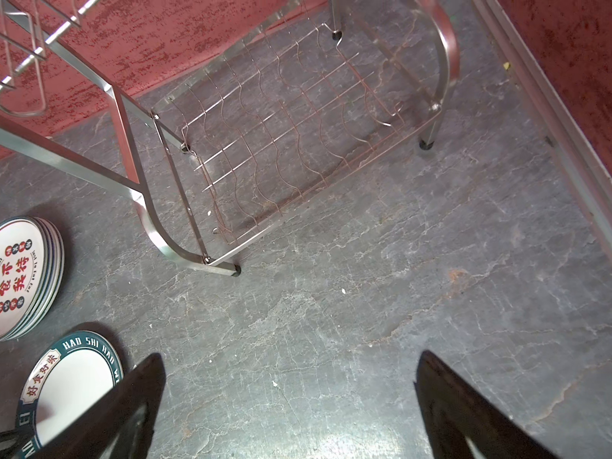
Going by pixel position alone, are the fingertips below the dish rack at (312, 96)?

Yes

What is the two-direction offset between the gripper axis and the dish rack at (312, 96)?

Right 3.8 centimetres, up 7.6 centimetres

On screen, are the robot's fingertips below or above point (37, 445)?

Above

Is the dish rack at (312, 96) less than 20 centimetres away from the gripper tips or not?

No

